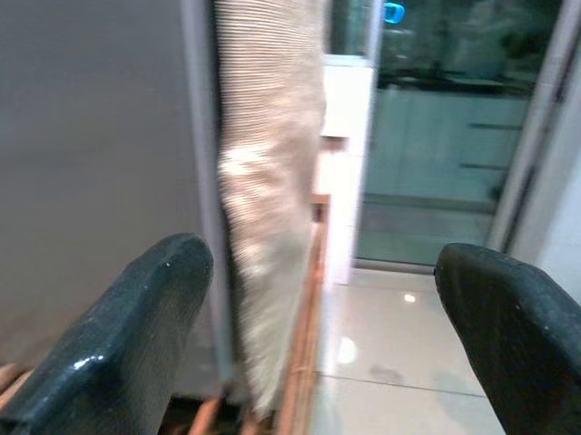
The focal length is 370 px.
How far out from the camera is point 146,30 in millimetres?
180

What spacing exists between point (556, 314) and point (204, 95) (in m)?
0.18

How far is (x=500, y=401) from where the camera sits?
7.2cm

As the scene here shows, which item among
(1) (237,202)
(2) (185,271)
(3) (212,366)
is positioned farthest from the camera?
(3) (212,366)

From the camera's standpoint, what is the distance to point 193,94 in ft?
0.63

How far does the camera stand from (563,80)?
1211 millimetres

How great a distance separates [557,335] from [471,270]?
2.5 cm

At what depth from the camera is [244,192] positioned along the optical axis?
22.3 centimetres

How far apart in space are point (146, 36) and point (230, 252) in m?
0.13

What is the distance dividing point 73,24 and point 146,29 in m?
0.04

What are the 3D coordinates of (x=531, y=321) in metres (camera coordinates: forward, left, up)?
(0.063, -0.041, -0.018)

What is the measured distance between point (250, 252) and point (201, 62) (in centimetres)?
11.6

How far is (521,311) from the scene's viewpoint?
6.6 centimetres

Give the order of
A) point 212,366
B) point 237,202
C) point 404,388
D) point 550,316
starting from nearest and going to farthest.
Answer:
1. point 550,316
2. point 237,202
3. point 212,366
4. point 404,388

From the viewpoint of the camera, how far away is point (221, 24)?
0.19 meters

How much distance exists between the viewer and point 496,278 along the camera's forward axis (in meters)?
0.07

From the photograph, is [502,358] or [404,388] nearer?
[502,358]

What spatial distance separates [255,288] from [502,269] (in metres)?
0.19

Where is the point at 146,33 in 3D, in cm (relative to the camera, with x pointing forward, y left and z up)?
(18.1, 7.2, 9.0)

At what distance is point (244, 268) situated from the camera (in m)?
0.24

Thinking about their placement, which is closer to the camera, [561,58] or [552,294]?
[552,294]

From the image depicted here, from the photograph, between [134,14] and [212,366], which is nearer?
[134,14]

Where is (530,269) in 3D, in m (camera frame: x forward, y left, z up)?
(0.072, -0.046, -0.010)
